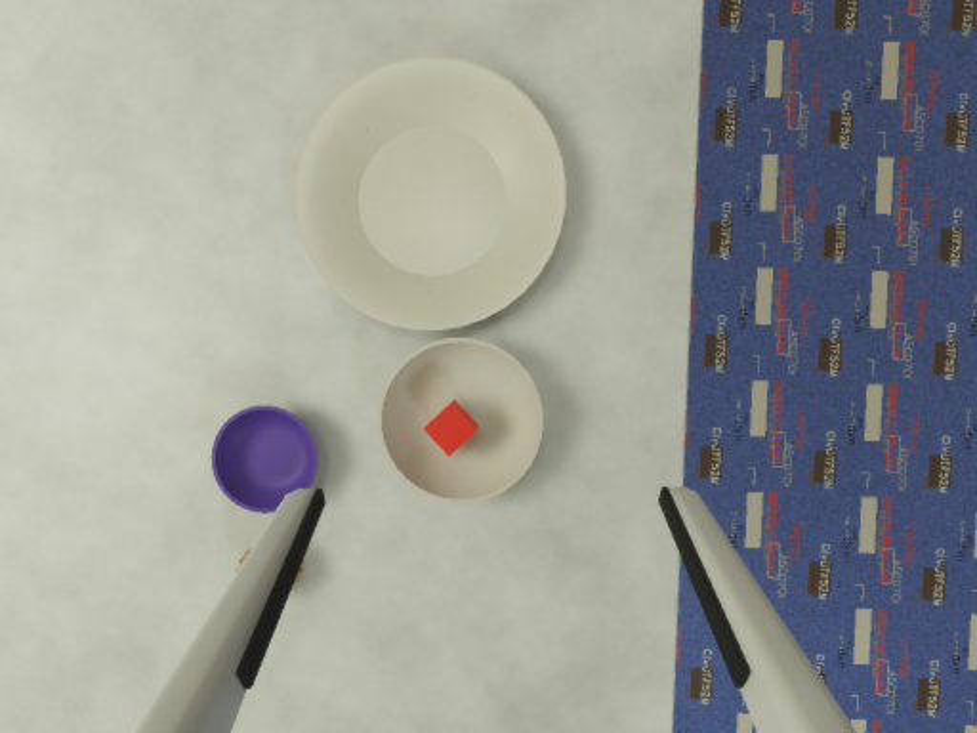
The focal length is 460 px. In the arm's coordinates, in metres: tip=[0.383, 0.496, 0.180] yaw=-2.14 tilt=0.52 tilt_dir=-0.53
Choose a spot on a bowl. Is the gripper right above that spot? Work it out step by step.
Bowl: at (481, 397)
Where the gripper would land: (497, 398)
Gap right in the image ≈ -0.012 m
Gap up in the image ≈ 0.001 m
Image right, in the arm's axes = (cos(yaw), sin(yaw)) = (cos(-2.14), sin(-2.14)) = (-0.539, -0.842)
Image up, in the arm's axes = (-sin(yaw), cos(yaw)) = (0.842, -0.539)
Move = gap right × image right + gap up × image up = -0.012 × (-0.539, -0.842) + 0.001 × (0.842, -0.539) = (0.007, 0.010) m
Target = tip + move = (0.383, 0.496) + (0.007, 0.010) = (0.390, 0.506) m
Distance to move = √(0.007² + 0.010²) = 0.012 m
Lined up (within 0.02 m)? 0.012 < 0.02, so yes
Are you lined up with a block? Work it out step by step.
Block: at (451, 428)
Where the gripper would land: (497, 398)
Gap right in the image ≈ -0.031 m
Gap up in the image ≈ -0.018 m
Image right, in the arm's axes = (cos(yaw), sin(yaw)) = (cos(-2.14), sin(-2.14)) = (-0.539, -0.842)
Image up, in the arm's axes = (-sin(yaw), cos(yaw)) = (0.842, -0.539)
Move = gap right × image right + gap up × image up = -0.031 × (-0.539, -0.842) + (-0.018) × (0.842, -0.539) = (0.002, 0.036) m
Target = tip + move = (0.383, 0.496) + (0.002, 0.036) = (0.385, 0.532) m
Distance to move = √(0.002² + 0.036²) = 0.036 m
Lined up (within 0.02 m)? 0.036 ≥ 0.02, so no
